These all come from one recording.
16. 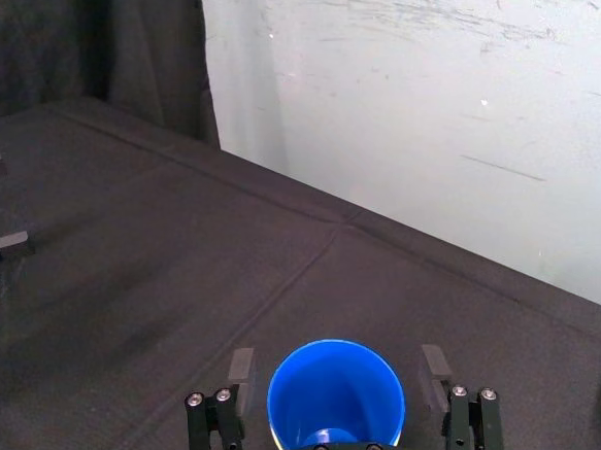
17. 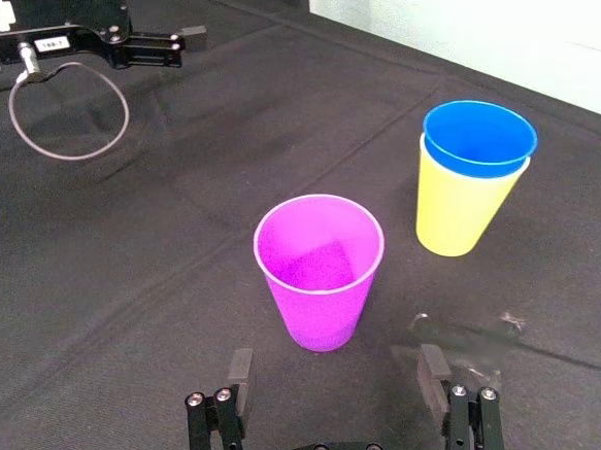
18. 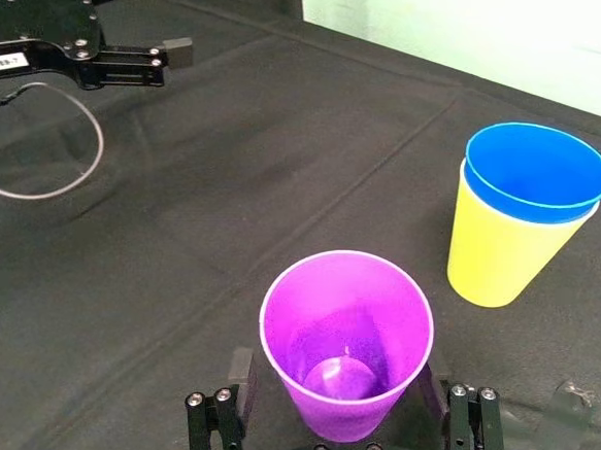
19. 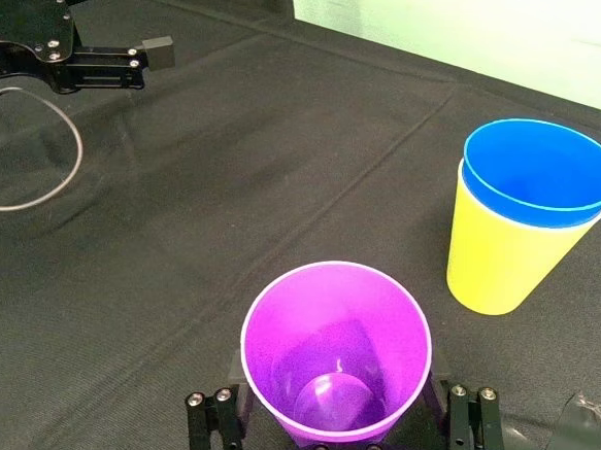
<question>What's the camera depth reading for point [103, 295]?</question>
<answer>~10.1 inches</answer>
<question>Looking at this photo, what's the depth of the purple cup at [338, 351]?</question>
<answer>~7.3 inches</answer>
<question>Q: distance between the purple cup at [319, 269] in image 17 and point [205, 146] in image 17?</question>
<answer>~7.8 inches</answer>
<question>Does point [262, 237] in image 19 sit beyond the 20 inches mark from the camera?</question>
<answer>no</answer>
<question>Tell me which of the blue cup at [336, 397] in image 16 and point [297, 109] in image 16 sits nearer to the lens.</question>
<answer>the blue cup at [336, 397] in image 16</answer>
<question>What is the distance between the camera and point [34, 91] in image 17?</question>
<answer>~18.7 inches</answer>
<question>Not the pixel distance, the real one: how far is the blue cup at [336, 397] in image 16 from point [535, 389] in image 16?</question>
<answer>~6.3 inches</answer>
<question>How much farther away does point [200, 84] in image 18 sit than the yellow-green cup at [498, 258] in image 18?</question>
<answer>~9.8 inches</answer>
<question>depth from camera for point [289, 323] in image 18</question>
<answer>~7.1 inches</answer>
